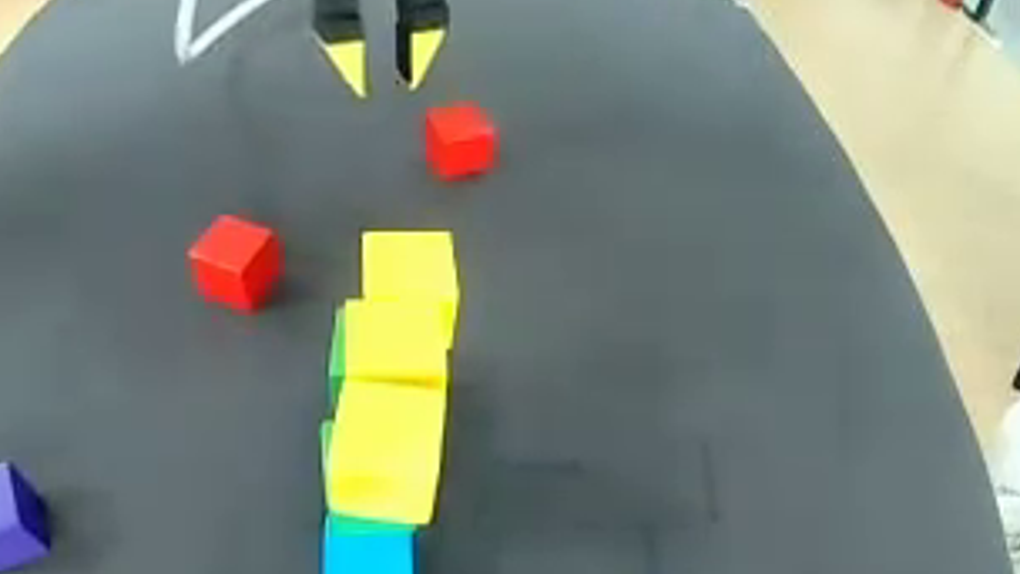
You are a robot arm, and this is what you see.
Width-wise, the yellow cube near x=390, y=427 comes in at 3.0 centimeters.
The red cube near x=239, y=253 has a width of 4.2 centimeters.
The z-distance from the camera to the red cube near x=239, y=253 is 31.6 centimeters.
